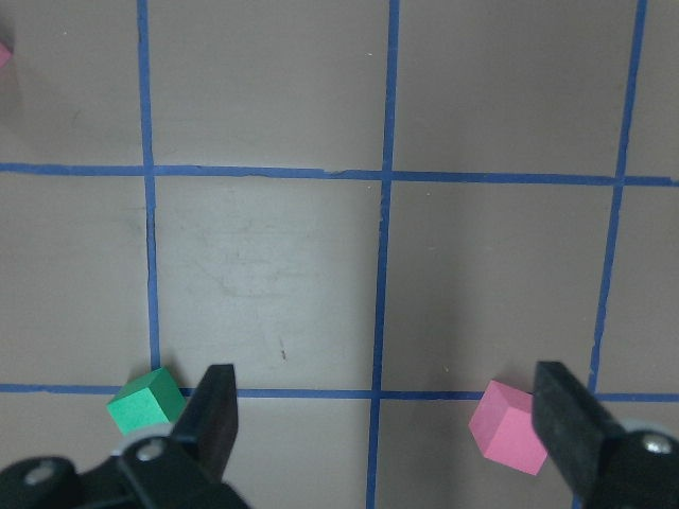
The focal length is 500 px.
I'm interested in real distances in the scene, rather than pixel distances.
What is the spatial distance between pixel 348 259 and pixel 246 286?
111 mm

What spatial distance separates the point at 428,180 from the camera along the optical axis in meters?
0.51

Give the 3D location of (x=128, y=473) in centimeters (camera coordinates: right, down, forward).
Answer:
(-4.1, 4.1, 9.3)

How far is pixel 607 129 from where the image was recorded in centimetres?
50.0

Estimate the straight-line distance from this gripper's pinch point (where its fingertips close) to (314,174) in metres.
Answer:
0.36

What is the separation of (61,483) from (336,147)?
0.43 meters

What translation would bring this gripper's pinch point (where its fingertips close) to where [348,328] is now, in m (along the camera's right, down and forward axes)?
(-0.011, 0.042, 0.372)

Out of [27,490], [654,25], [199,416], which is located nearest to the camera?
[27,490]

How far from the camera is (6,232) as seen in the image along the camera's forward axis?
50.4cm

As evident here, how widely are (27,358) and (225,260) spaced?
0.24m

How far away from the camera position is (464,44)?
482 mm

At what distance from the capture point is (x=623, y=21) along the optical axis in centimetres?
48.2

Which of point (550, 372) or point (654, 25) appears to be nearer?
point (550, 372)

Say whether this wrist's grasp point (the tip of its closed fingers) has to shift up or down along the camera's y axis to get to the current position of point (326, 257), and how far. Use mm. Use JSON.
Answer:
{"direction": "up", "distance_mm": 34}

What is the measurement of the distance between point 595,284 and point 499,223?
0.415 feet

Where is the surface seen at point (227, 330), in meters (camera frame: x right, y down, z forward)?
(-0.129, 0.083, 0.529)

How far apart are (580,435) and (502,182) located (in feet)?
1.39

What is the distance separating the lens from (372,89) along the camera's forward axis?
0.49 metres

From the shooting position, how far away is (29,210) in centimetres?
50.1

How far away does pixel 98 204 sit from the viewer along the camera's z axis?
50.2 cm

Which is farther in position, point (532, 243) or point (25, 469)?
point (532, 243)

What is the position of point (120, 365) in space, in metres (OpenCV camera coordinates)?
(-0.245, 0.121, 0.533)

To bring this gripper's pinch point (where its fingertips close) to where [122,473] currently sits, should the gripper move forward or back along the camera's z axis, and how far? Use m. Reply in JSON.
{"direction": "back", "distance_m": 0.066}

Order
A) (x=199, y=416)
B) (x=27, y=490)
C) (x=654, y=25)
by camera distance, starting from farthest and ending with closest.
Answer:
(x=654, y=25), (x=199, y=416), (x=27, y=490)

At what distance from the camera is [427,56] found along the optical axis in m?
0.48

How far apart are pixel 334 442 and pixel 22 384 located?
0.34m
